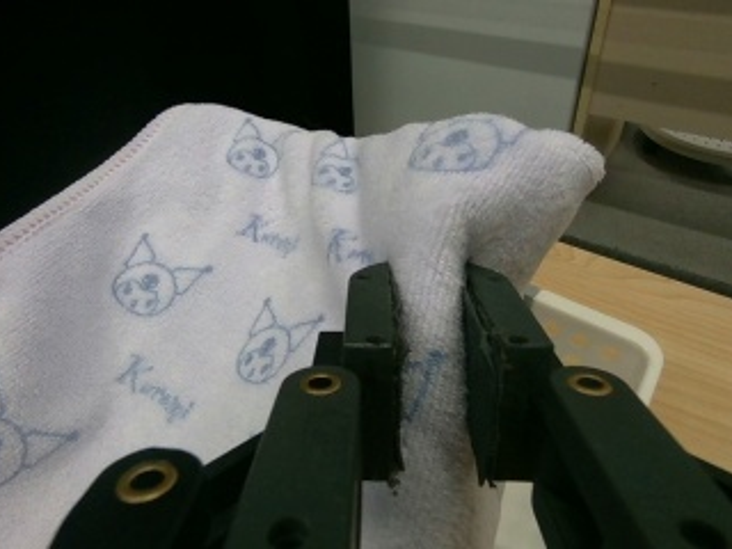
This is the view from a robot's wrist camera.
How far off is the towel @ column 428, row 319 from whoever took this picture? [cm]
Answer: ~9.1 centimeters.
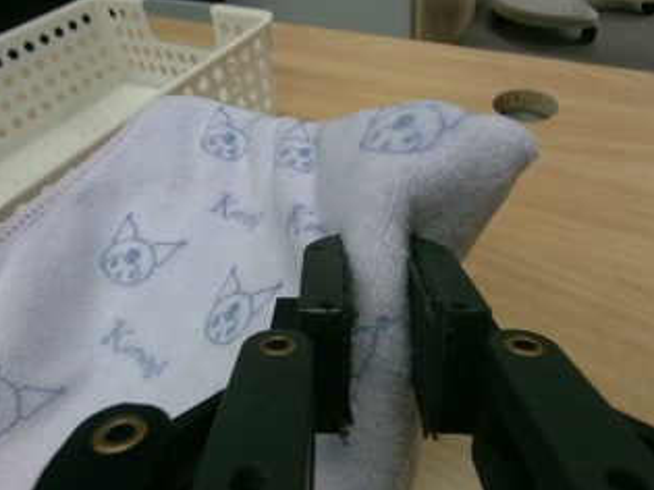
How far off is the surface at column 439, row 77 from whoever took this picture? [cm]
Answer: ~39.9 centimeters.
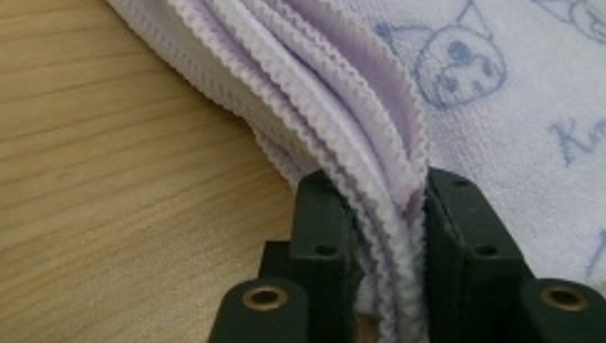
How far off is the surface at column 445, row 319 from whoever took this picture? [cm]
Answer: ~7.9 centimeters.
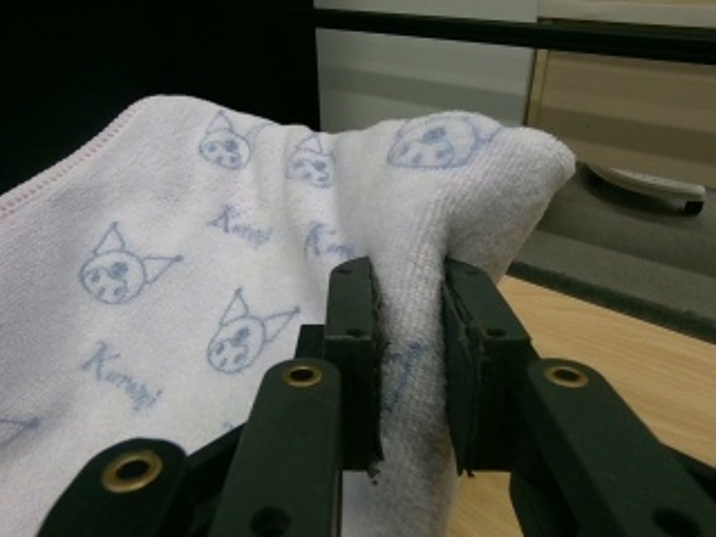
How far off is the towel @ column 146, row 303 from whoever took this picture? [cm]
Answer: ~14.0 centimeters.
